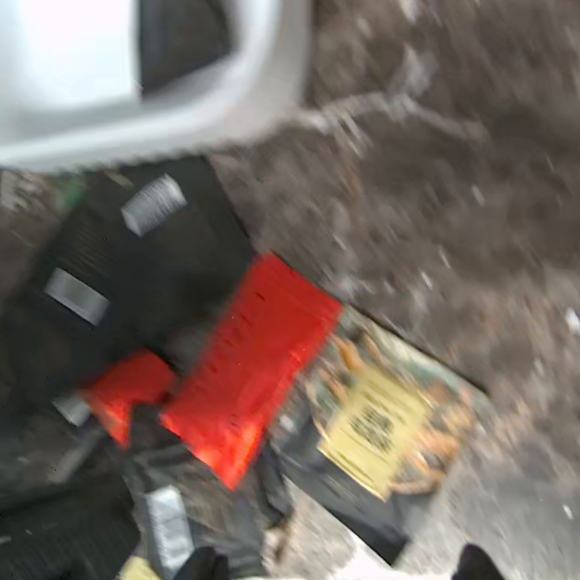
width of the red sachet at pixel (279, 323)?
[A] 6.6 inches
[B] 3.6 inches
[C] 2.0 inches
[C]
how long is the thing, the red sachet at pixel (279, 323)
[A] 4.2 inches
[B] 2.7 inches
[A]
